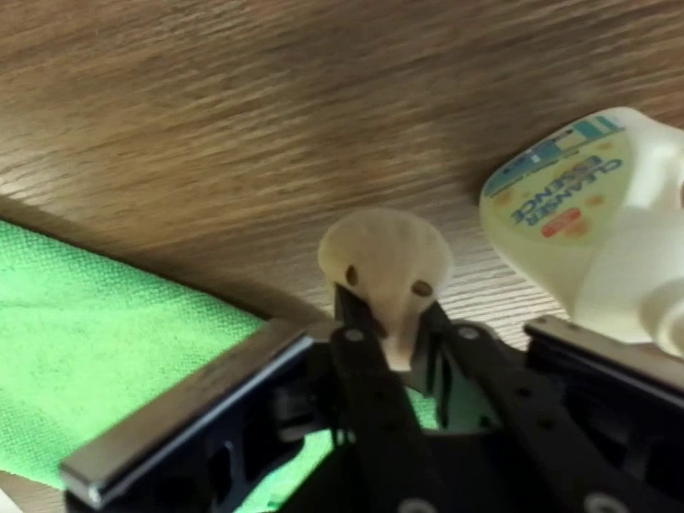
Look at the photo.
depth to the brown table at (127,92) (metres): 0.181
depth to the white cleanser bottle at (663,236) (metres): 0.127
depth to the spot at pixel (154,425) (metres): 0.091
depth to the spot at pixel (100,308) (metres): 0.220
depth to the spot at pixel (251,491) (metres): 0.111
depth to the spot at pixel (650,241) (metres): 0.128
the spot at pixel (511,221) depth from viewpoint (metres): 0.172
